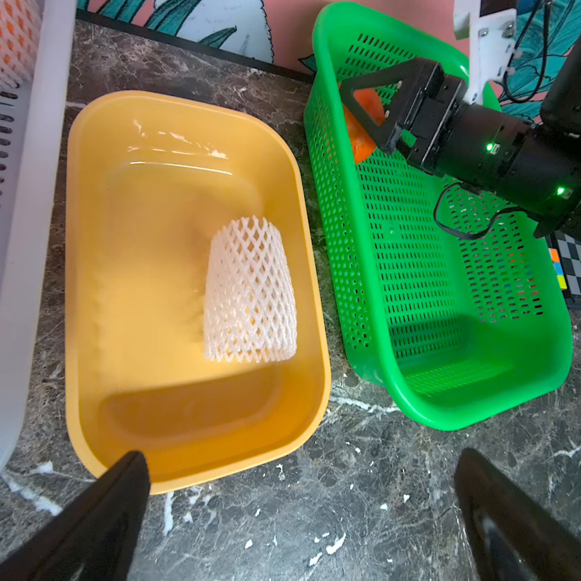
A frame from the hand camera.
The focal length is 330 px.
**Seen from the wrist camera, is moving the yellow tub at (175, 166) toward the green basket at (453, 313) a move to the right or to the left? Format: JSON**
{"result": "right"}

**With this view, which vertical direction should the gripper go to avoid bumping into the yellow tub at (175, 166)? Format: JSON**
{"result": "down"}

**Which direction in the image, down or up, should the green basket at (453, 313) be moved toward the yellow tub at (175, 166)? Format: JSON**
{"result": "up"}

